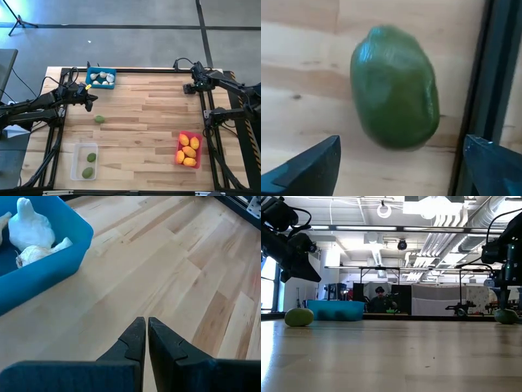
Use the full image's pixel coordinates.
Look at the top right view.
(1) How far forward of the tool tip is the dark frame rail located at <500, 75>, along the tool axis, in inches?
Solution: Estimated 1.7 in.
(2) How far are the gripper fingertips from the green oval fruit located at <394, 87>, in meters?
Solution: Distance is 0.030 m.
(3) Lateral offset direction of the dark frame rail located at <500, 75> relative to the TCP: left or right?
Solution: Right, I think.
